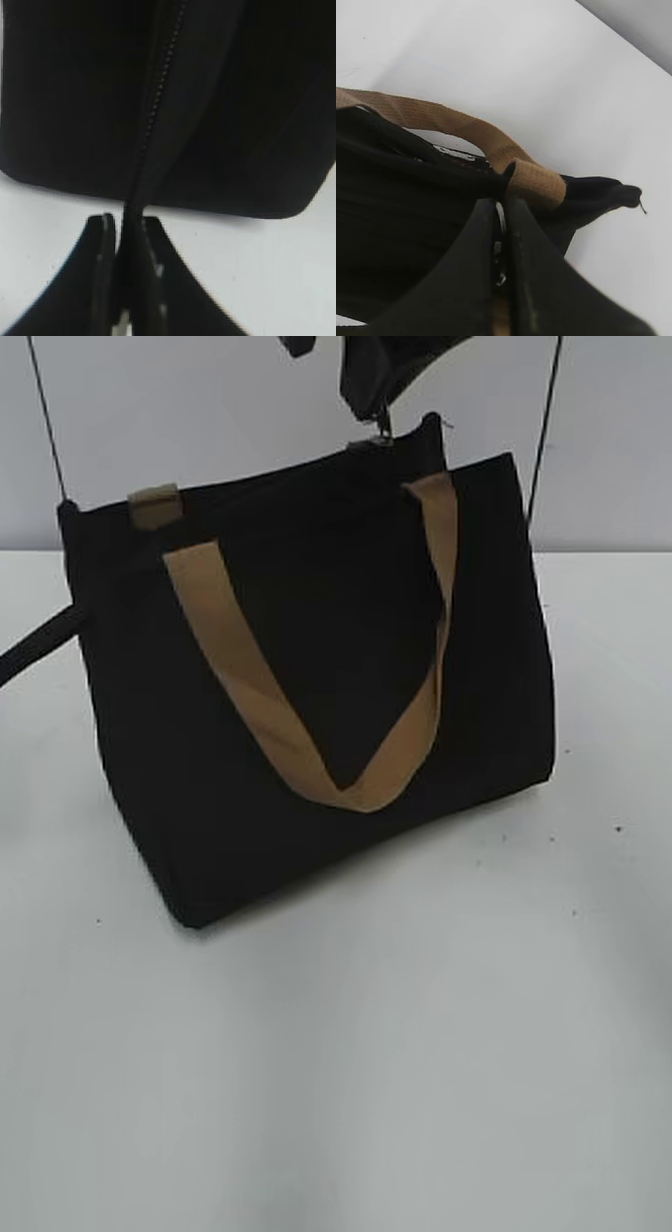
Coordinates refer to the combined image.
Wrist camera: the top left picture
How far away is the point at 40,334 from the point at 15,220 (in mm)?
120

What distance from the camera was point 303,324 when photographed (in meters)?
0.204

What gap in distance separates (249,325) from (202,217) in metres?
0.044

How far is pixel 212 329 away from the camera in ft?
0.254

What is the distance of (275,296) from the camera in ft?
0.669

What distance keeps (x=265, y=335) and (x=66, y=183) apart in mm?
95

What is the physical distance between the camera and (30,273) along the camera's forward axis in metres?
0.182

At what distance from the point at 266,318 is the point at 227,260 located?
25 mm

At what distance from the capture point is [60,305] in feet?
0.268

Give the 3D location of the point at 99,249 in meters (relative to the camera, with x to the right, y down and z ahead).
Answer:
(-0.014, 0.016, 0.100)

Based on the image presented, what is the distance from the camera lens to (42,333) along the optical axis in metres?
0.073

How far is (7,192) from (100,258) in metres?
0.105

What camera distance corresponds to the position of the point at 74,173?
0.604 feet

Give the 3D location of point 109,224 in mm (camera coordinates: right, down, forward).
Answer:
(-14, 13, 116)

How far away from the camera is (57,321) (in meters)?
0.077

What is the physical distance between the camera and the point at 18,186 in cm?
19.1

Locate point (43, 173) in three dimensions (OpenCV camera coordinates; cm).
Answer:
(-4.7, 0.2, 18.4)

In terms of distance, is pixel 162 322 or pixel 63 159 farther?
pixel 63 159
